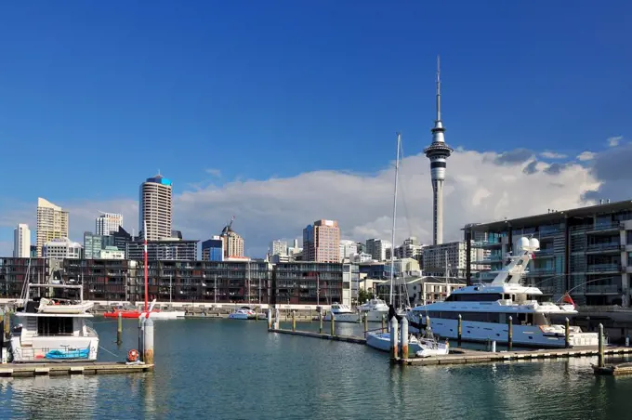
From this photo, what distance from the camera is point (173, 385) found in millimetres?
41969

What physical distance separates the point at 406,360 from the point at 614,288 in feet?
133

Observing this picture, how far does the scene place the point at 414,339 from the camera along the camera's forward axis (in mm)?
54031

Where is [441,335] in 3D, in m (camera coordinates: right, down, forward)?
(14.08, 14.19, 71.81)

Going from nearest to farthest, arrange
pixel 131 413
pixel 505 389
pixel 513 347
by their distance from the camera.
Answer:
1. pixel 131 413
2. pixel 505 389
3. pixel 513 347

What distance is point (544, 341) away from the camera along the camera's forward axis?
60219mm

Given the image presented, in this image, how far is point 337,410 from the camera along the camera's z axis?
35188 millimetres

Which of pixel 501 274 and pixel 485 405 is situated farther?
pixel 501 274

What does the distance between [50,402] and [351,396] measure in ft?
56.8

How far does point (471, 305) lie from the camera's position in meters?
67.9

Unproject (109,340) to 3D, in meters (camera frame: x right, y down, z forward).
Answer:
(-24.15, 15.25, 74.44)

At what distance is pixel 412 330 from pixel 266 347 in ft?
61.6

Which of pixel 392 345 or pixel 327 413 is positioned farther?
pixel 392 345

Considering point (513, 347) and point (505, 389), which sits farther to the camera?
point (513, 347)

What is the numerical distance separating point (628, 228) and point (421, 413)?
52.1 meters

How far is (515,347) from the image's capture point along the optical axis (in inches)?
2470

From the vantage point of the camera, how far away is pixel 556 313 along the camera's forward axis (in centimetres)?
6234

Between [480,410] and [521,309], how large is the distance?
29236 mm

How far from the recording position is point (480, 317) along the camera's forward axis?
66.8 meters

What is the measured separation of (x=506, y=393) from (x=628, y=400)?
6.94 meters

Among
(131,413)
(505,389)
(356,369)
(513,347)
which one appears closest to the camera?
(131,413)

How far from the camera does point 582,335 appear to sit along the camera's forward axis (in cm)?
5900

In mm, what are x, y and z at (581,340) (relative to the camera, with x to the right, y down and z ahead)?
(24483, 12049, 58812)
